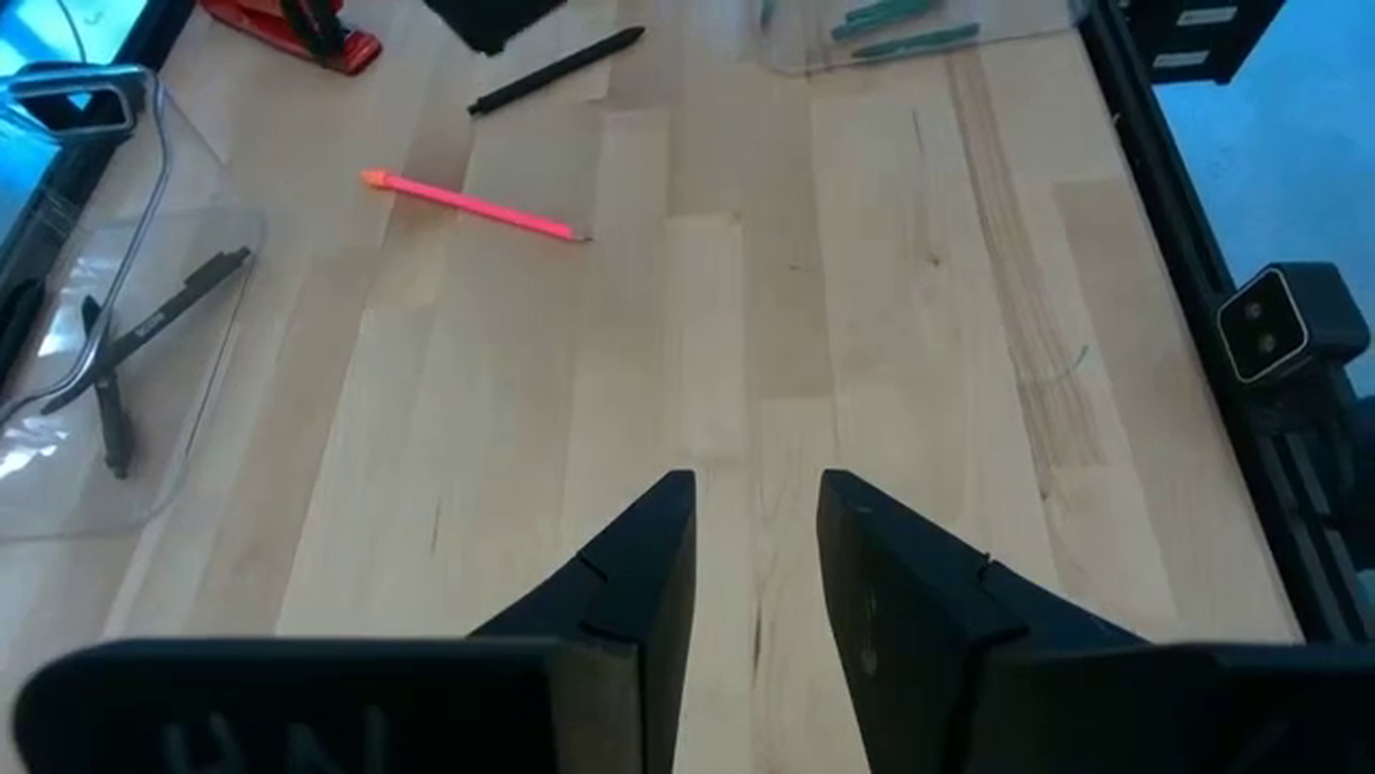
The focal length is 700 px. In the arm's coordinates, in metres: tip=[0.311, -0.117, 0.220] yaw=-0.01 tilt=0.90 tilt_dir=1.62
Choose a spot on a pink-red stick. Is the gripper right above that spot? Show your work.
Pink-red stick: pixel (475, 205)
Going straight down, the gripper lands at: (756, 707)
Gap right in the image ≈ -0.172 m
Gap up in the image ≈ 0.303 m
Image right, in the arm's axes = (cos(yaw), sin(yaw)) = (cos(-0.01), sin(-0.01)) = (1.000, -0.010)
Image up, in the arm's axes = (-sin(yaw), cos(yaw)) = (0.010, 1.000)
Move = gap right × image right + gap up × image up = -0.172 × (1.000, -0.010) + 0.303 × (0.010, 1.000) = (-0.169, 0.305) m
New position = tip + move = (0.311, -0.117) + (-0.169, 0.305) = (0.142, 0.188) m
Length of the move = √((-0.169)² + 0.305²) = 0.349 m
Lined up (within 0.02 m)? 0.349 ≥ 0.02, so no
